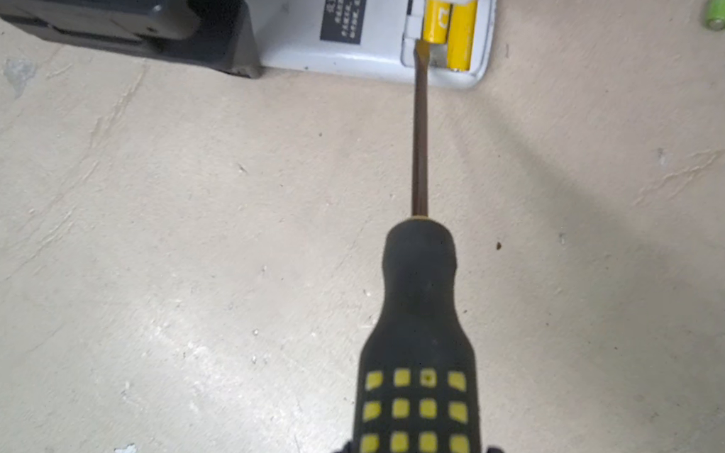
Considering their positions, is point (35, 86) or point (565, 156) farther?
point (35, 86)

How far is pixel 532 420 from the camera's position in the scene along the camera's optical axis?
0.195 meters

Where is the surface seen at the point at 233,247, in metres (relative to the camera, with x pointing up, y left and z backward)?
(-0.008, 0.055, -0.219)

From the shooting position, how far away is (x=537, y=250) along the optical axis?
0.197m

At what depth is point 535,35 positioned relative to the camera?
0.201m

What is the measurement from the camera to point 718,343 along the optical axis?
18.3 centimetres

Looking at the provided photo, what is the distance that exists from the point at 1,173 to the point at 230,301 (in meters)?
0.123

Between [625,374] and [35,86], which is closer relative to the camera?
[625,374]

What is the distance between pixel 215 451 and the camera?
216mm

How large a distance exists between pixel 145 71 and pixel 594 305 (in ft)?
0.726

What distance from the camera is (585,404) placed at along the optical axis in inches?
7.53

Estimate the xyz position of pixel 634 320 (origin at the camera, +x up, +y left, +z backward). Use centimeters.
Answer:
(-3.7, -11.3, -18.9)

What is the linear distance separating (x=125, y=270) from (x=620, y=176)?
220 millimetres

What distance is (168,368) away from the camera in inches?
8.73

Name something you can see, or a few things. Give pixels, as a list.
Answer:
- screwdriver [417,309]

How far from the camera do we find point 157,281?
0.737 ft

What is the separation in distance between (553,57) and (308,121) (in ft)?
0.363

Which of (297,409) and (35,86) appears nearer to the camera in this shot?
(297,409)
